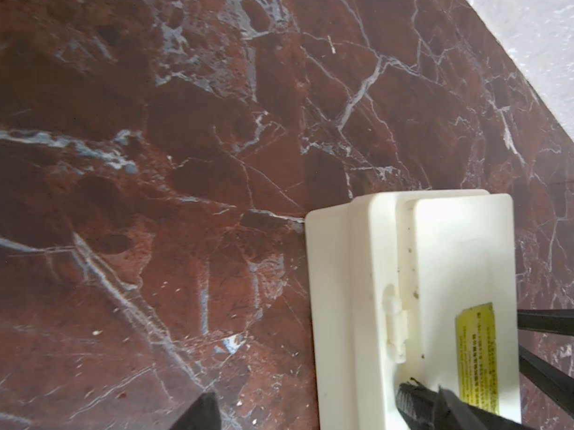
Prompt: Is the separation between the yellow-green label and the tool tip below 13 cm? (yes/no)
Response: Yes.

